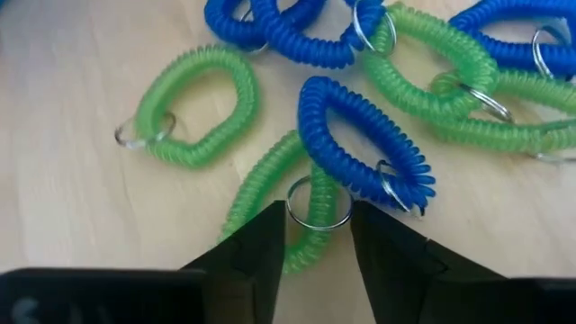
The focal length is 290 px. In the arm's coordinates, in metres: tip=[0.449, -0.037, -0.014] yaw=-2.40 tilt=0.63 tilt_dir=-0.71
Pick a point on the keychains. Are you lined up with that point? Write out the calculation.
Keychains: at (360, 100)
Going straight down, the gripper lands at: (317, 215)
Error right in the image ≈ 0.014 m
Error up in the image ≈ 0.032 m
Image right, in the arm's axes = (cos(yaw), sin(yaw)) = (cos(-2.40), sin(-2.40)) = (-0.737, -0.675)
Image up, in the arm's axes = (-sin(yaw), cos(yaw)) = (0.675, -0.737)
Move = error right × image right + error up × image up = 0.014 × (-0.737, -0.675) + 0.032 × (0.675, -0.737) = (0.011, -0.033) m
Target = tip + move = (0.449, -0.037) + (0.011, -0.033) = (0.460, -0.070) m
Distance to move = √(0.011² + (-0.033)²) = 0.035 m
Lined up (within 0.02 m)? 0.035 ≥ 0.02, so no
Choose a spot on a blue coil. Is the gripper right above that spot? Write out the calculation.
Blue coil: at (360, 145)
Going straight down, the gripper lands at: (317, 215)
Error right in the image ≈ 0.015 m
Error up in the image ≈ 0.020 m
Image right, in the arm's axes = (cos(yaw), sin(yaw)) = (cos(-2.40), sin(-2.40)) = (-0.737, -0.675)
Image up, in the arm's axes = (-sin(yaw), cos(yaw)) = (0.675, -0.737)
Move = error right × image right + error up × image up = 0.015 × (-0.737, -0.675) + 0.020 × (0.675, -0.737) = (0.002, -0.025) m
Target = tip + move = (0.449, -0.037) + (0.002, -0.025) = (0.451, -0.062) m
Distance to move = √(0.002² + (-0.025)²) = 0.025 m
Lined up (within 0.02 m)? 0.025 ≥ 0.02, so no
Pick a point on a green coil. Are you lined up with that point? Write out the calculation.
Green coil: at (262, 193)
Going straight down, the gripper lands at: (317, 215)
Error right in the image ≈ -0.017 m
Error up in the image ≈ 0.006 m
Image right, in the arm's axes = (cos(yaw), sin(yaw)) = (cos(-2.40), sin(-2.40)) = (-0.737, -0.675)
Image up, in the arm's axes = (-sin(yaw), cos(yaw)) = (0.675, -0.737)
Move = error right × image right + error up × image up = -0.017 × (-0.737, -0.675) + 0.006 × (0.675, -0.737) = (0.017, 0.007) m
Target = tip + move = (0.449, -0.037) + (0.017, 0.007) = (0.466, -0.030) m
Distance to move = √(0.017² + 0.007²) = 0.018 m
Lined up (within 0.02 m)? 0.018 < 0.02, so yes
